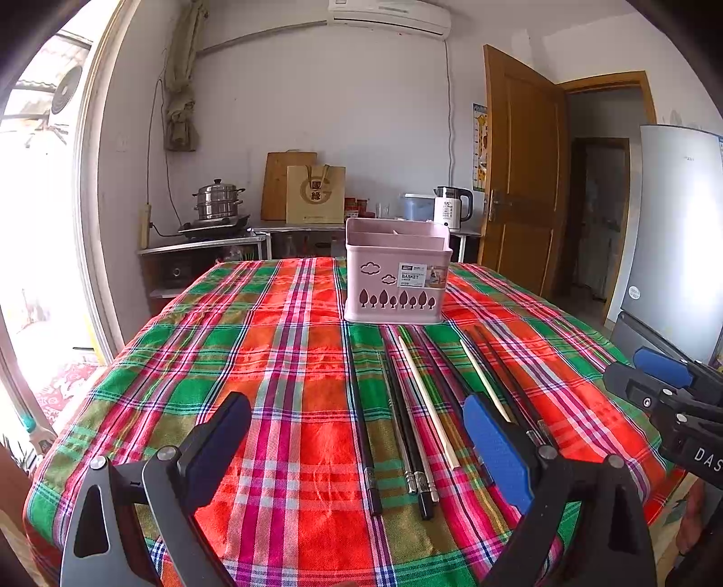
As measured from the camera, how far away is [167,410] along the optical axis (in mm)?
205

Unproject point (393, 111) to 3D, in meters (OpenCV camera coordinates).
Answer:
(0.228, -1.304, 1.412)

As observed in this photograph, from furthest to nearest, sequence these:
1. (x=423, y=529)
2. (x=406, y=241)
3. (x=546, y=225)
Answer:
(x=546, y=225), (x=406, y=241), (x=423, y=529)

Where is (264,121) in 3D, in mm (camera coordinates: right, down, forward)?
(-581, -1208, 1344)

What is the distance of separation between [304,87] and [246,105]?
15.12 inches

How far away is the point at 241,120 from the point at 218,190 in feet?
1.909

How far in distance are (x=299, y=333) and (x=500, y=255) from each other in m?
1.479

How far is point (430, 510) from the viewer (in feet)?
0.466

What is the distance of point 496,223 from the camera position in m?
1.359

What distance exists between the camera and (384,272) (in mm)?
369

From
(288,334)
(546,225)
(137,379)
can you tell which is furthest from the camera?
(546,225)

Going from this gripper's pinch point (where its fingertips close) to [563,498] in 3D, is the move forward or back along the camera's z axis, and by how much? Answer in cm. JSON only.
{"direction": "back", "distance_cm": 8.8}

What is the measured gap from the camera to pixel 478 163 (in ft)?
5.294

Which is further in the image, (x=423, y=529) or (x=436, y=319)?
(x=436, y=319)

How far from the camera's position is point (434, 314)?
395mm

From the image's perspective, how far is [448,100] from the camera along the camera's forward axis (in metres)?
1.390

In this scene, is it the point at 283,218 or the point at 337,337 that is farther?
the point at 283,218

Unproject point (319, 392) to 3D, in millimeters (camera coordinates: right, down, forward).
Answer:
(-36, 73, 255)

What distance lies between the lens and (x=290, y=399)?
242mm

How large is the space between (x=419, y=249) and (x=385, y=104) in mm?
1634

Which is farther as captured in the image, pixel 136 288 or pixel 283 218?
pixel 283 218

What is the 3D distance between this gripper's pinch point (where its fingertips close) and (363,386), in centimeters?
13.8

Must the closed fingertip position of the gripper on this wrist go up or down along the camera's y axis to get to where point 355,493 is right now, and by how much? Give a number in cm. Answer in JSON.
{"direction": "down", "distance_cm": 8.4}

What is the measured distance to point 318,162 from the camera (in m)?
1.509

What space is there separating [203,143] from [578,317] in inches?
138.52

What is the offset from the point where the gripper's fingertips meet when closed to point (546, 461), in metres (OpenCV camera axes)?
(0.055, 0.008, -0.072)

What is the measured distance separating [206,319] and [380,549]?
377 mm
